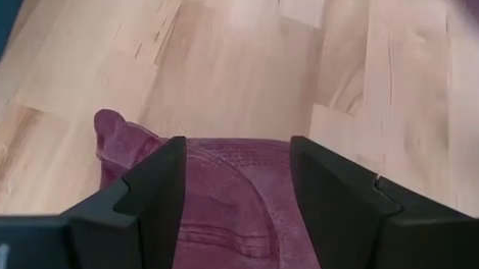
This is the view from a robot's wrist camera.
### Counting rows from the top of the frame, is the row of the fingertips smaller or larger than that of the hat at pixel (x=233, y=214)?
Smaller.

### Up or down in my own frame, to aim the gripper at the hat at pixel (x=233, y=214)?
Down.

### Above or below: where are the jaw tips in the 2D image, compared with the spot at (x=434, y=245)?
Above.

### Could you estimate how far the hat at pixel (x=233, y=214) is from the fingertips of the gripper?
12.9 cm.

